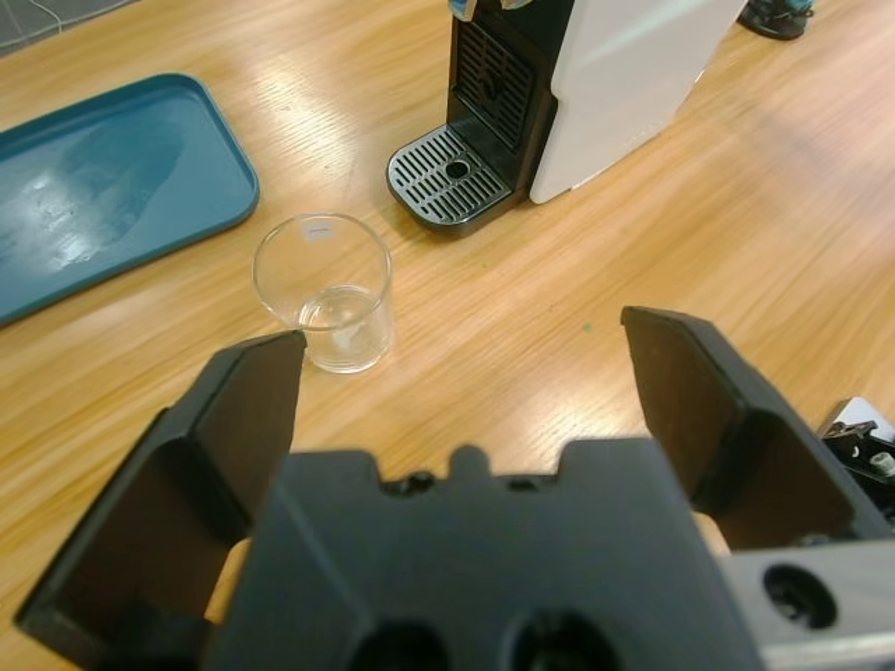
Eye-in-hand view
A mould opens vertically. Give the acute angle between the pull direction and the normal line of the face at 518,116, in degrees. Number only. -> 88
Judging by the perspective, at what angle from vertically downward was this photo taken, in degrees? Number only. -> 24
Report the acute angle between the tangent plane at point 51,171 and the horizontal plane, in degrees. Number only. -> 1
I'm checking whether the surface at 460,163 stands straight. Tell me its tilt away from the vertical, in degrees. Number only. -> 85
